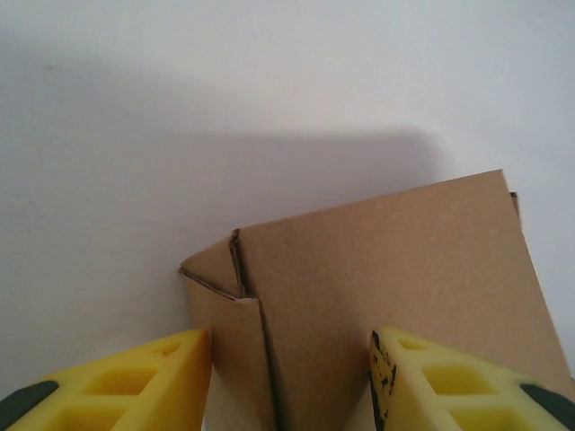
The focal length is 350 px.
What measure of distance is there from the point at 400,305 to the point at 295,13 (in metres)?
0.12

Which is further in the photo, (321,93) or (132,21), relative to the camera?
(321,93)

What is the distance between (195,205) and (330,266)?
0.05m

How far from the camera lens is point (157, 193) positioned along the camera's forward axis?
106 millimetres

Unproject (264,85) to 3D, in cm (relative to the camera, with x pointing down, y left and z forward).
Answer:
(-4.8, 0.7, 12.9)

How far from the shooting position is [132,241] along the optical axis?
0.333 ft

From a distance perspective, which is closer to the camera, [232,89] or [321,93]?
[232,89]

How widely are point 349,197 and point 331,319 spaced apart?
0.248 feet

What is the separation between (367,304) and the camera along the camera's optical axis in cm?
9.7

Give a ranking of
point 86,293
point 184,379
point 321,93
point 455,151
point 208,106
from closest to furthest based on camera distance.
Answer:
1. point 184,379
2. point 86,293
3. point 208,106
4. point 321,93
5. point 455,151

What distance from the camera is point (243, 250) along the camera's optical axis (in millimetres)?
82

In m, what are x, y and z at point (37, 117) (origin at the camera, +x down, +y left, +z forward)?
(-0.025, 0.063, 0.088)

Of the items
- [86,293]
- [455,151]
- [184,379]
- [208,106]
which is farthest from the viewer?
[455,151]

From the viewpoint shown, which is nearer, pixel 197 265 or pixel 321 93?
pixel 197 265

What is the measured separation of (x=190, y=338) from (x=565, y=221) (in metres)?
0.38

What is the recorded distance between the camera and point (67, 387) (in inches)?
2.47

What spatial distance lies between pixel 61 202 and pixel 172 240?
0.03 meters

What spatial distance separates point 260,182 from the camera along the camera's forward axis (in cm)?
12.8

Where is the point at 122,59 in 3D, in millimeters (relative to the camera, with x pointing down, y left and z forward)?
(-45, 47, 101)

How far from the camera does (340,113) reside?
15.3cm

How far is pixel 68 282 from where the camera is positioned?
9.2 cm

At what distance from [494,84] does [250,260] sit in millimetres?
244

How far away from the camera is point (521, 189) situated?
268 millimetres
